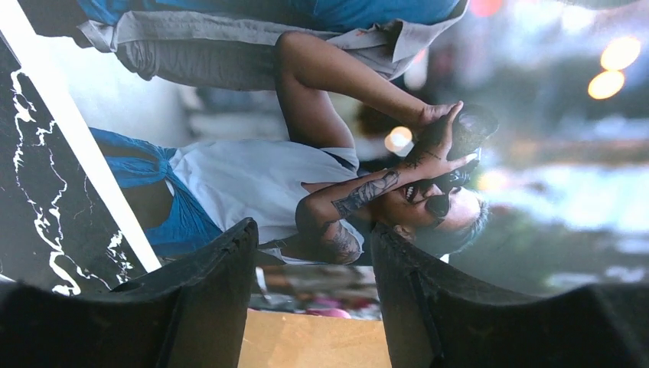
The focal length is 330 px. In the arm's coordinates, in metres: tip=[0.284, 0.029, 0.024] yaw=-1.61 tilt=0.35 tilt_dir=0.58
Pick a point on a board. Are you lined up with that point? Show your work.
Board: at (306, 340)
Going straight down, the gripper lands at: (315, 221)
Error right in the image ≈ -0.007 m
Error up in the image ≈ -0.104 m
Image right, in the arm's axes = (cos(yaw), sin(yaw)) = (cos(-1.61), sin(-1.61)) = (-0.039, -0.999)
Image up, in the arm's axes = (-sin(yaw), cos(yaw)) = (0.999, -0.039)
Move = error right * image right + error up * image up = -0.007 * (-0.039, -0.999) + (-0.104) * (0.999, -0.039) = (-0.104, 0.011) m
Goal = tip + move = (0.284, 0.029) + (-0.104, 0.011) = (0.180, 0.040) m
Distance to move = sqrt((-0.104)^2 + 0.011^2) = 0.105 m
Lined up (within 0.02 m)? 0.105 >= 0.02, so no
